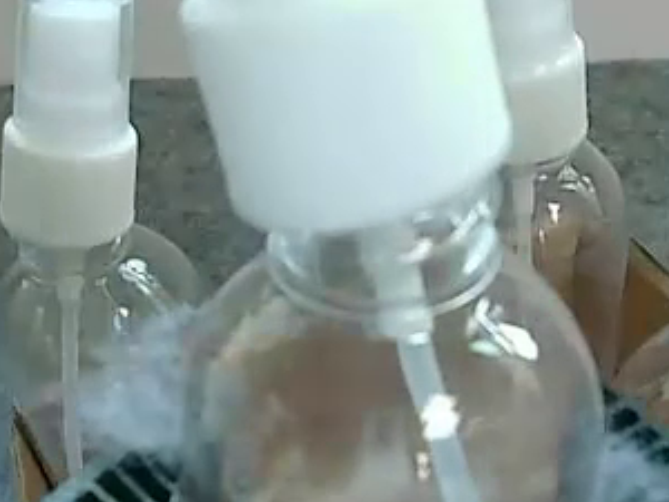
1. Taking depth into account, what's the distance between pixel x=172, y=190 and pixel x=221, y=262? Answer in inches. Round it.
2 in
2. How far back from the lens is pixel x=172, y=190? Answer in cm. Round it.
36 cm
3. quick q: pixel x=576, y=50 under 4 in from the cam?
no
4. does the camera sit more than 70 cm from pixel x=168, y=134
no
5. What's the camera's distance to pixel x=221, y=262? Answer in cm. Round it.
32 cm
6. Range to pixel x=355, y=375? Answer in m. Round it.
0.10 m
